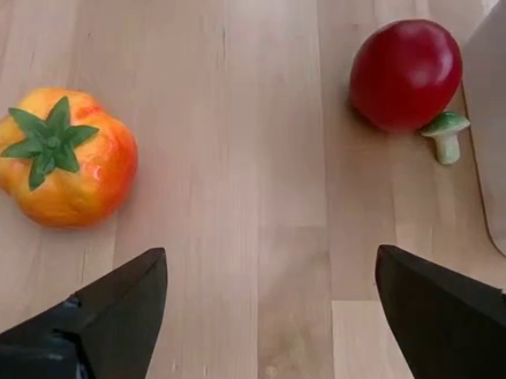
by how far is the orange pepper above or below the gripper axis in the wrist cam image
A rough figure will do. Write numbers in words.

One centimetre up.

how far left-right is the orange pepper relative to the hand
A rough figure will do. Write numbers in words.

Ten centimetres left.

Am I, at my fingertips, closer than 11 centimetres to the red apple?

No.

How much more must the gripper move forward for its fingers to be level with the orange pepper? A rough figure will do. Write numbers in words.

Nine centimetres.

